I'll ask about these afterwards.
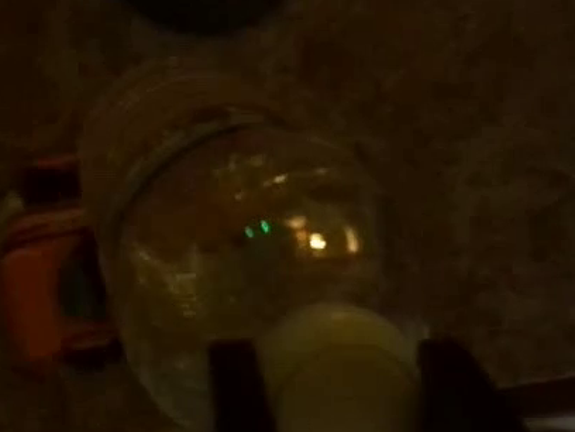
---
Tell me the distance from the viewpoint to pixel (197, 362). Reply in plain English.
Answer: It's about 18 cm away.
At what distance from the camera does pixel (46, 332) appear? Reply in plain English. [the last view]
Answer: The camera is 42 cm from pixel (46, 332).
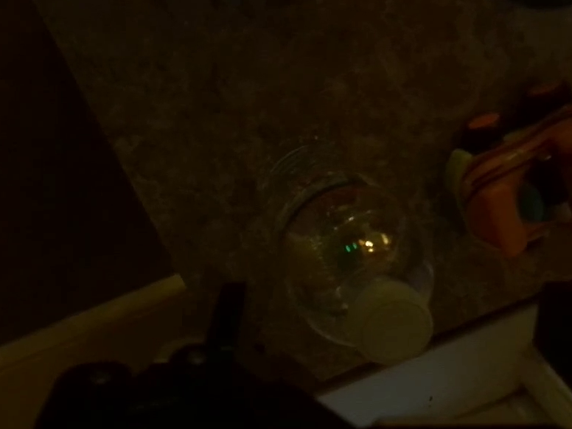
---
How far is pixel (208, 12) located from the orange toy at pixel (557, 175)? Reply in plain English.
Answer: Best guess: 22 cm.
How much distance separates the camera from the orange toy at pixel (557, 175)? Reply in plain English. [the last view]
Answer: It's about 32 cm away.
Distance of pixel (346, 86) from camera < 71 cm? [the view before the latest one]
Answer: Yes.
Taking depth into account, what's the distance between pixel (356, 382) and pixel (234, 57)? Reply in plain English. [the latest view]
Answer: 29 cm or so.
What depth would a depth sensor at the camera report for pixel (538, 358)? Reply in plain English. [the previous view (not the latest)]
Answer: It's roughly 56 cm from the lens.
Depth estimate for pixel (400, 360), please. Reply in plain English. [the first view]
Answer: Around 16 cm.
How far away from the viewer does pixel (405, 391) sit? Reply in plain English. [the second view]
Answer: Maybe 48 cm.
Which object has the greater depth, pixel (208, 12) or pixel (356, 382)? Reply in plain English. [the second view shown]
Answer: Pixel (356, 382) is the more distant one.
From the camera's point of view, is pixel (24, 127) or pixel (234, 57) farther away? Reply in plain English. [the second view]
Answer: Pixel (24, 127) is deeper.
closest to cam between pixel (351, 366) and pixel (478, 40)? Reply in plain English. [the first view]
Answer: Pixel (351, 366) is nearer.
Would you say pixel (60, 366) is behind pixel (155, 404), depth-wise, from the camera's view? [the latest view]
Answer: Yes.
